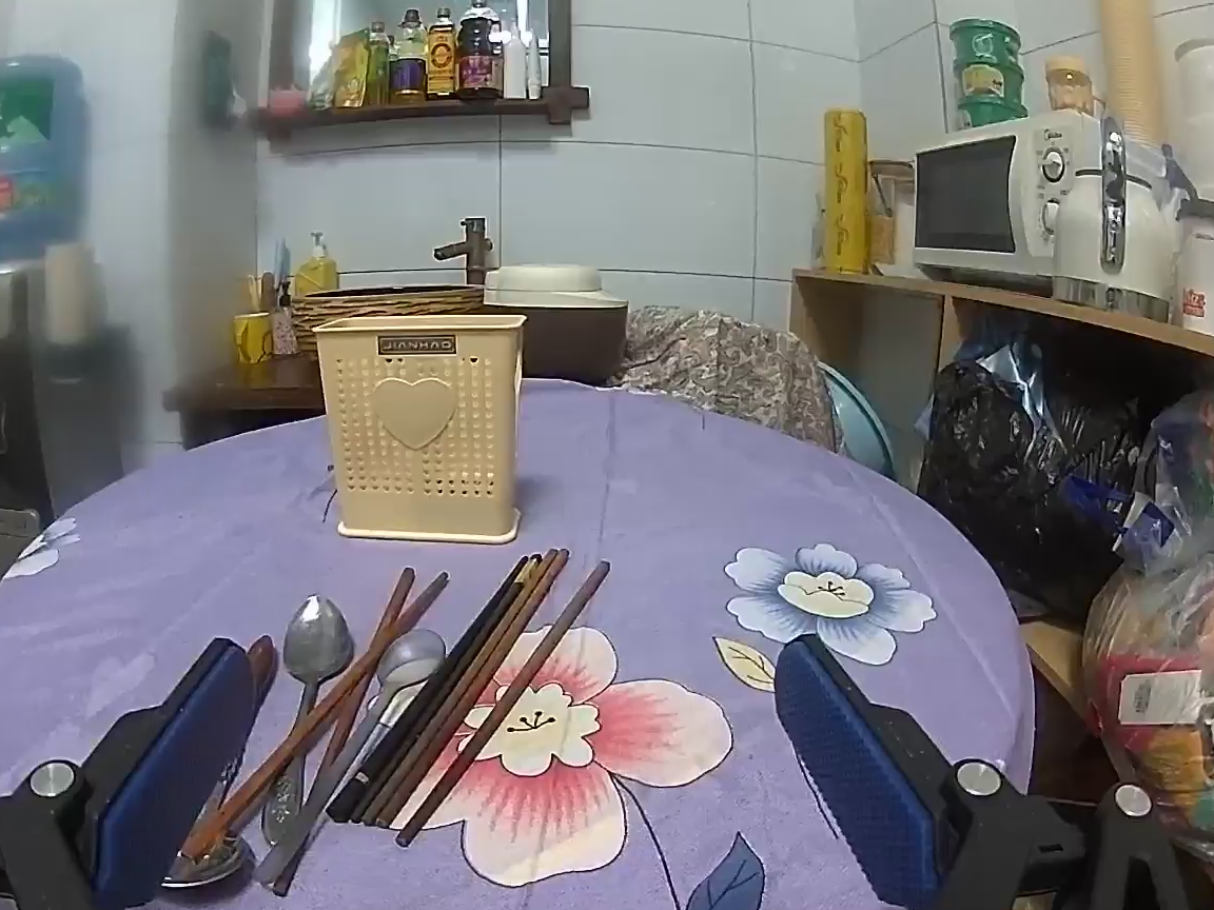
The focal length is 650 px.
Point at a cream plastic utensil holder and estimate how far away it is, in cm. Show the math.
Location: (419, 393)
Edges: (415, 539), (420, 316)
Apparent span = sqrt((420 - 415)^2 + (539 - 316)^2) = 223 px
Real span: about 15.9 cm
Distance from the camera = focal length * real span / apparent span = 650 * 15.9 / 223 = 46.3 cm
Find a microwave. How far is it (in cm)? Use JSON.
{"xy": [994, 183], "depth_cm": 72.4}
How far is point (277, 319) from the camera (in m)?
1.314
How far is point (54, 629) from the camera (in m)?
0.318
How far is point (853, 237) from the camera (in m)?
1.154
